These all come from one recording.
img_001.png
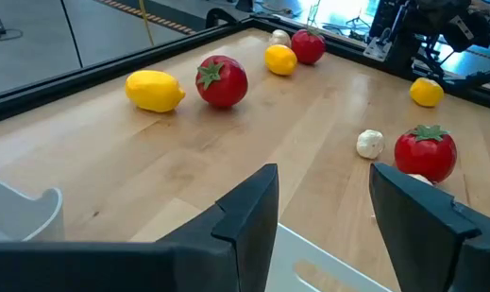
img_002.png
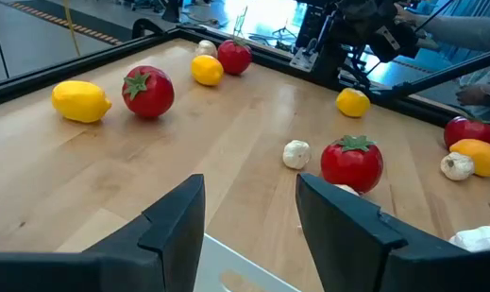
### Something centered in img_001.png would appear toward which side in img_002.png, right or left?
left

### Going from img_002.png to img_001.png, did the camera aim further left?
yes

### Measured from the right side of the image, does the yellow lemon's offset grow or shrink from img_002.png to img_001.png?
shrink

